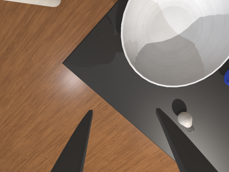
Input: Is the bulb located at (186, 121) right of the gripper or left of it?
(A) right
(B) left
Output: (A)
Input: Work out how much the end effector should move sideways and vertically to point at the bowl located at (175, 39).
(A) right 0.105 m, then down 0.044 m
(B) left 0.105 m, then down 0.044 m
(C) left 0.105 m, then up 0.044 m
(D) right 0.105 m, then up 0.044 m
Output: (D)
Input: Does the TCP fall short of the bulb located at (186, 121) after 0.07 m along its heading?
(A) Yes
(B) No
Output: (A)
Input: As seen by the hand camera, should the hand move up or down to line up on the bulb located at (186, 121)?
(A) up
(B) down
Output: (B)
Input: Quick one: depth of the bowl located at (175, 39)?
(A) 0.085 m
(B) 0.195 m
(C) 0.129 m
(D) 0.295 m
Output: (D)
